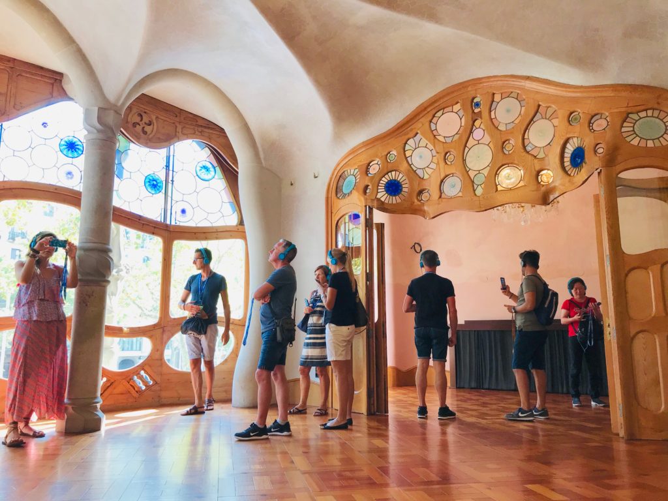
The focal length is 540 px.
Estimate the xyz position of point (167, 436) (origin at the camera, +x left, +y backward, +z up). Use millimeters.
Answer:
(1245, -4027, -1397)

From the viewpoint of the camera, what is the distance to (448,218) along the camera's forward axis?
880cm

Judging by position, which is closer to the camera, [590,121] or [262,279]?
[590,121]

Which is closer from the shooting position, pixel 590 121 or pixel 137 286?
pixel 590 121

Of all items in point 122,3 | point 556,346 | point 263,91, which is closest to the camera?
point 122,3

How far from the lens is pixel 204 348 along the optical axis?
5.40m

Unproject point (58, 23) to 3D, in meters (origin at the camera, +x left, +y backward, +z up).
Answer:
(2.36, -4.59, 1.94)

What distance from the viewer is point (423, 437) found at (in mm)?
3936

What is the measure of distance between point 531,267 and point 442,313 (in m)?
0.89

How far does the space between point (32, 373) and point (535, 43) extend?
4786 millimetres

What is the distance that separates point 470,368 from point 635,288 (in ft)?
13.8

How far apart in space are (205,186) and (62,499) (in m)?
5.01

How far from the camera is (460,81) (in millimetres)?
5293

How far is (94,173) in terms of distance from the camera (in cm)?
461

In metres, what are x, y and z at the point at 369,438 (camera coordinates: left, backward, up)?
(-0.26, -3.94, -1.38)

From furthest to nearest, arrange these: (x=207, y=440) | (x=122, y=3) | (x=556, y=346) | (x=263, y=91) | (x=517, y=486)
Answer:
(x=556, y=346) → (x=263, y=91) → (x=122, y=3) → (x=207, y=440) → (x=517, y=486)

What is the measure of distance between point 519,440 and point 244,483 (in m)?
2.11

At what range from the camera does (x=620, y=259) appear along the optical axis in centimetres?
408

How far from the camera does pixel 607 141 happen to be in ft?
14.0

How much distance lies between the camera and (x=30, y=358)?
397cm

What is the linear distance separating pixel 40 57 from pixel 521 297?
525cm

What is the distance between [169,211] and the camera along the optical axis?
666cm

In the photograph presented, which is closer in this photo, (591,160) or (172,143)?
(591,160)
